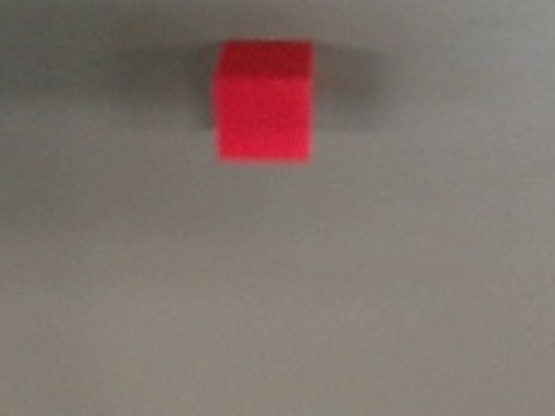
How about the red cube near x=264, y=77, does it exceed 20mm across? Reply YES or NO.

YES

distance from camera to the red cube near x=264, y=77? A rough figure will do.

0.31m

